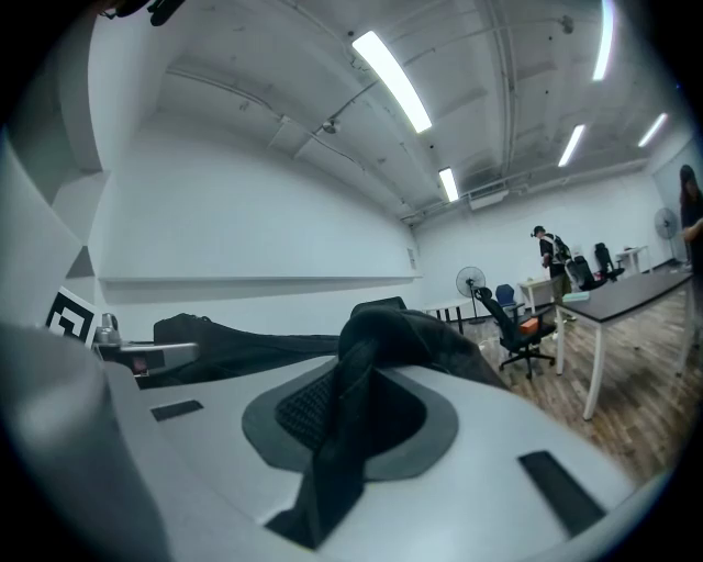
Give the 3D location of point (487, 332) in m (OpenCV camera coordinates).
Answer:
(2.526, 1.015, 2.556)

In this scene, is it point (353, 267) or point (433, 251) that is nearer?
point (353, 267)

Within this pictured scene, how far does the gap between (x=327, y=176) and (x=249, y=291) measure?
6.382 ft

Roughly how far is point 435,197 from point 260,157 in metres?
3.599

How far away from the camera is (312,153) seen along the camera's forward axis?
1839mm

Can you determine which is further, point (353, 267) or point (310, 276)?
point (353, 267)

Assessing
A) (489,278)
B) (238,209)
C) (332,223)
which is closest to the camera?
(238,209)

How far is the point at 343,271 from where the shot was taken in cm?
201.7

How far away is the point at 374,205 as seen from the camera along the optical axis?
305.5 cm

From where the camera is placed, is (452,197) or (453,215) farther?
(453,215)

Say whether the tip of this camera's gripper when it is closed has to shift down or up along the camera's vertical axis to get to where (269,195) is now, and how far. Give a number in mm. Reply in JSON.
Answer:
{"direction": "up", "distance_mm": 883}

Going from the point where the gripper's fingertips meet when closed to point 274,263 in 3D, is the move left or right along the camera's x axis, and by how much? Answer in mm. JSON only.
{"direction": "left", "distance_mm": 694}

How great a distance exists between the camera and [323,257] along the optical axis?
1829 mm

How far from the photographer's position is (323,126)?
130.2cm

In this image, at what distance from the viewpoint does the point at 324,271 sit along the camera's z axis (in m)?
1.795

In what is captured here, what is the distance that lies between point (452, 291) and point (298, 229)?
3.862 meters

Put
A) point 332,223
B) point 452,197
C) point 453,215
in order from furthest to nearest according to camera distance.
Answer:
point 453,215 → point 452,197 → point 332,223

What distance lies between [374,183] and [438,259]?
2.612 metres

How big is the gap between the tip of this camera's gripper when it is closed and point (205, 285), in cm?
146.8

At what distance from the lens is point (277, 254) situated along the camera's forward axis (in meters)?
1.422

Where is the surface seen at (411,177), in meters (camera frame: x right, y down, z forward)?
(1.100, -1.925, 2.773)

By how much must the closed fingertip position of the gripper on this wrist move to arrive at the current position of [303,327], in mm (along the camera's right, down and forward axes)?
(-495, 445, 1494)

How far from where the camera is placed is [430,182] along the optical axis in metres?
2.880

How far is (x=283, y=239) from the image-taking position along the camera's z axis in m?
1.503

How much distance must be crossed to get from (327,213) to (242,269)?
1294 mm

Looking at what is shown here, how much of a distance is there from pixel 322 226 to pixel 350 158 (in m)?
1.039

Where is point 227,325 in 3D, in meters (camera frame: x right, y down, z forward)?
(-0.984, 0.370, 1.094)
